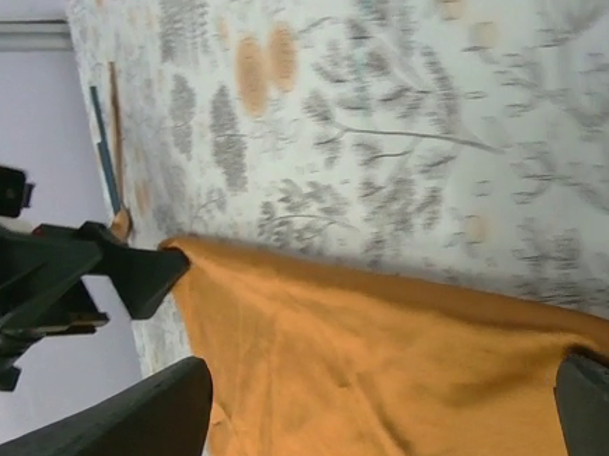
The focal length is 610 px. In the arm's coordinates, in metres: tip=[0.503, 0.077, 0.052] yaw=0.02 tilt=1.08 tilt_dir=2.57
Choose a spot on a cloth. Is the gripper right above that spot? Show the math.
Cloth: pixel (387, 448)
Going straight down, the gripper lands at: (508, 327)
Error right in the picture ~ -0.070 m
Error up in the picture ~ -0.084 m
Picture right, in the arm's axes = (cos(yaw), sin(yaw)) = (cos(0.02), sin(0.02)) = (1.000, 0.020)
Picture up, in the arm's axes = (-sin(yaw), cos(yaw)) = (-0.020, 1.000)
Move = error right * picture right + error up * picture up = -0.070 * (1.000, 0.020) + (-0.084) * (-0.020, 1.000) = (-0.068, -0.085) m
Target = tip + move = (0.503, 0.077) + (-0.068, -0.085) = (0.435, -0.008) m
Length of the move = sqrt((-0.068)**2 + (-0.085)**2) = 0.109 m
Lined up (within 0.02 m)? 0.109 >= 0.02, so no
